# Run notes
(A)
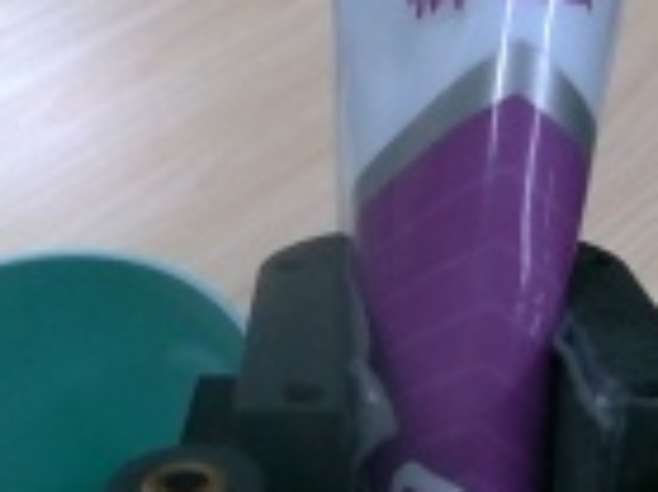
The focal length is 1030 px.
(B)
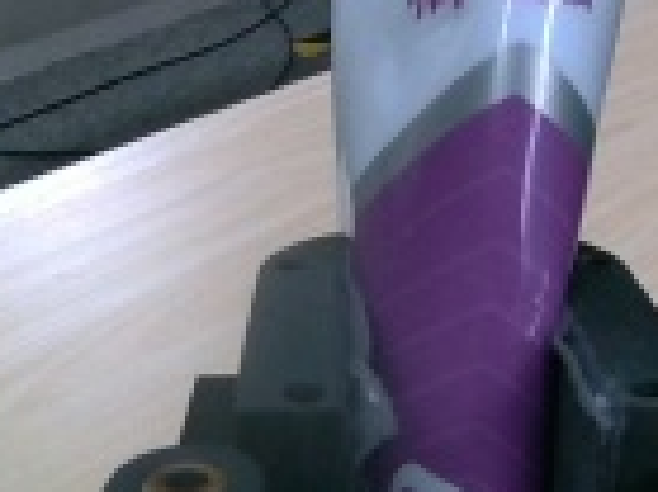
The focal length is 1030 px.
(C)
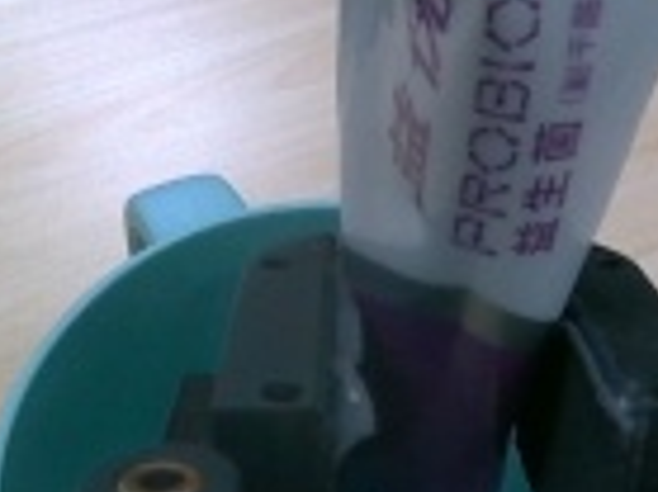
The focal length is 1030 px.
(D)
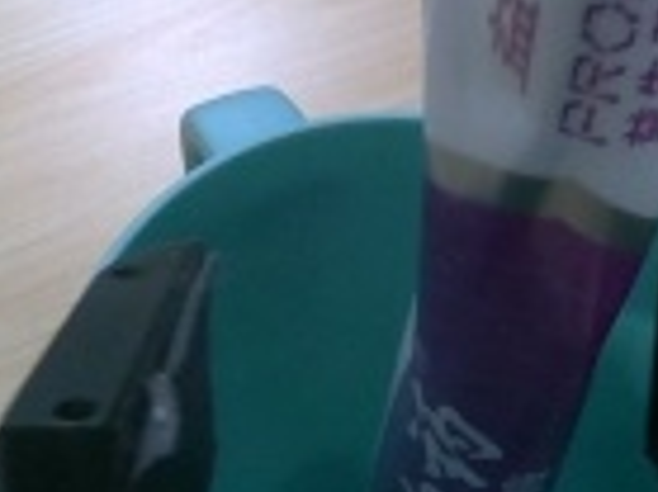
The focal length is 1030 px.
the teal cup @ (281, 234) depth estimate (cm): 14.8
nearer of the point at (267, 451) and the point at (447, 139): point at (447, 139)
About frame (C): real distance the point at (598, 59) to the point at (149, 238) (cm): 10.6
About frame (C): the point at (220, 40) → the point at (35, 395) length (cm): 27.4
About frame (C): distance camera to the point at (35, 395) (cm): 10.5
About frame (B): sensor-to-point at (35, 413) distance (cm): 34.9
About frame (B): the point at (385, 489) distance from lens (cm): 8.7
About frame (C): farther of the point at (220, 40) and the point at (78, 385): point at (220, 40)
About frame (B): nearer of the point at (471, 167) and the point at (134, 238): point at (471, 167)
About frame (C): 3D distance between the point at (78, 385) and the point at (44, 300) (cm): 16.0
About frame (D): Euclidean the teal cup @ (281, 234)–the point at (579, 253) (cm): 7.8
